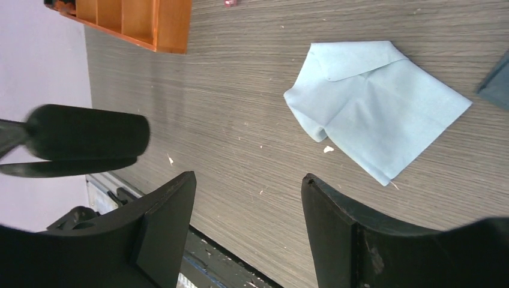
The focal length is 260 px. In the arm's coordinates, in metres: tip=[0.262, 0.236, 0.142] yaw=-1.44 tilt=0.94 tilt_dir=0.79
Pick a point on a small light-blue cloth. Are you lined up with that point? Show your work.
Small light-blue cloth: pixel (366, 100)
Spot straight below the gripper: (336, 147)
Offset right in the image ≈ 0.027 m
Offset up in the image ≈ 0.045 m
Image right, in the arm's axes = (cos(yaw), sin(yaw)) = (cos(-1.44), sin(-1.44)) = (0.130, -0.991)
Image up, in the arm's axes = (-sin(yaw), cos(yaw)) = (0.991, 0.130)
Move = offset right * image right + offset up * image up = 0.027 * (0.130, -0.991) + 0.045 * (0.991, 0.130) = (0.048, -0.021) m
Target = tip + move = (0.262, 0.236) + (0.048, -0.021) = (0.310, 0.215) m
Length of the move = sqrt(0.048^2 + (-0.021)^2) = 0.052 m
Lined up (within 0.02 m)? 0.052 >= 0.02, so no
